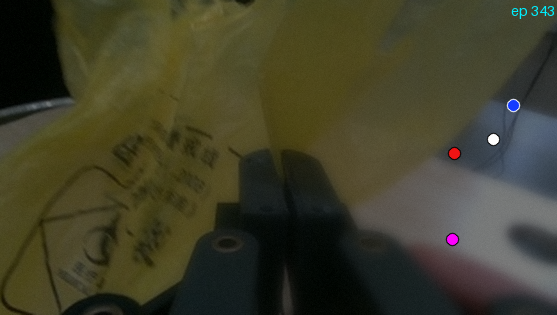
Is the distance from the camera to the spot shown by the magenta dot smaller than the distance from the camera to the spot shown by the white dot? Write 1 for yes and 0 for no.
1
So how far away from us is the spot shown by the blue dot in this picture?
55.7 inches
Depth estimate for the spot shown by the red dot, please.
67.4 inches
